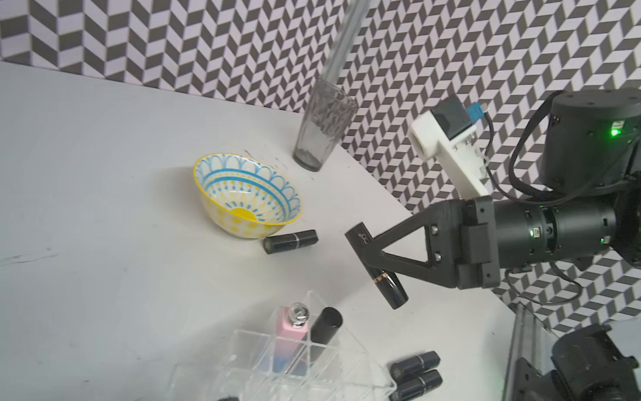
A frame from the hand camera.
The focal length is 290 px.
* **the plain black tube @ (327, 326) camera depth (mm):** 232
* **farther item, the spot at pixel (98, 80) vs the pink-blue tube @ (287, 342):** spot at pixel (98, 80)
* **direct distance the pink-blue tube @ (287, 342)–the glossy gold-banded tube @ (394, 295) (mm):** 97
